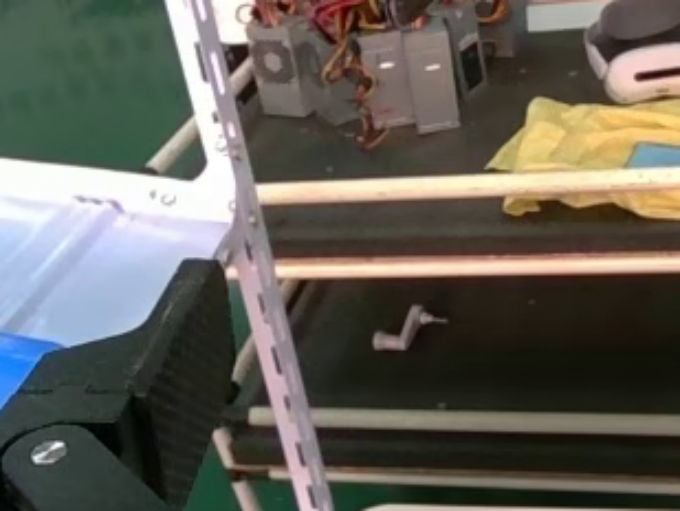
proximity winner the spot at pixel (425, 104) vs the spot at pixel (78, 203) ... the spot at pixel (78, 203)
further back: the spot at pixel (568, 45) or the spot at pixel (659, 38) ... the spot at pixel (568, 45)
the spot at pixel (513, 379) depth value ... 1.5 metres
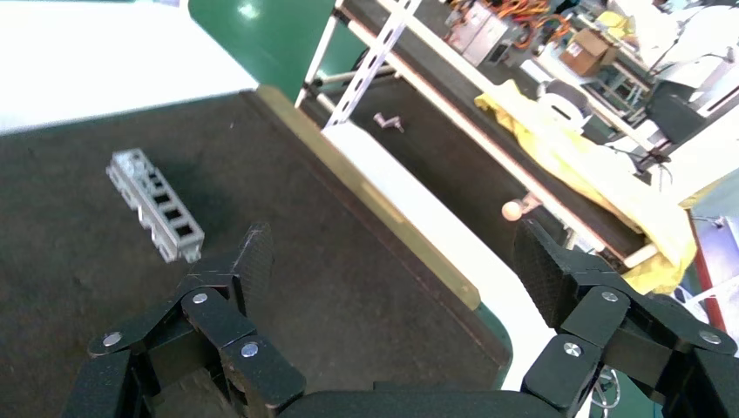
proximity winner the dark tray seen at (305, 235) vs the spot at pixel (700, 284) ... the dark tray seen at (305, 235)
further back: the spot at pixel (388, 351) or the spot at pixel (660, 220) ... the spot at pixel (660, 220)
the spot at pixel (680, 338) depth value ... 0.1 metres
